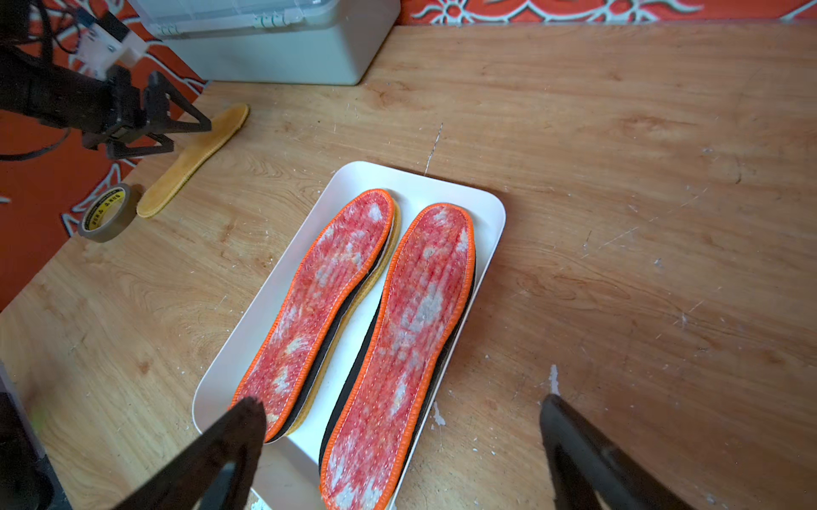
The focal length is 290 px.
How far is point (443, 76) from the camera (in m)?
0.408
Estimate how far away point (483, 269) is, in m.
0.260
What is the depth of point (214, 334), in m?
0.319
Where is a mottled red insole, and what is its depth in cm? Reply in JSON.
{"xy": [427, 289], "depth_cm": 24.2}
